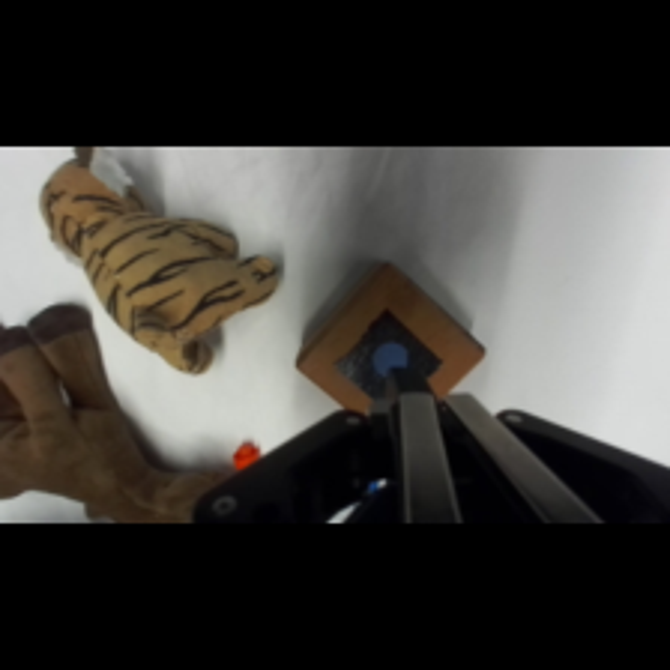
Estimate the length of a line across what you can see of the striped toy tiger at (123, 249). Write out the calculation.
Actual size ~ 12.1 cm
Endpoints: (40, 196), (229, 317)
Size in pixels = sqrt((229 - 40)**2 + (317 - 196)**2) = 224 px
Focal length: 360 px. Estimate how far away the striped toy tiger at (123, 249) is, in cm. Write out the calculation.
Distance = focal length * actual size / size in pixels = 360 * 12.1 / 224 = 19.4 cm
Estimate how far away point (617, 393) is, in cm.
27.2
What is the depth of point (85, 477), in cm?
23.3
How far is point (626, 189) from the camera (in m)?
0.24
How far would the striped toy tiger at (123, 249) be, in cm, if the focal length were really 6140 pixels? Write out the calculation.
Distance = focal length * actual size / size in pixels = 6140 * 12.1 / 224 = 331.7 cm
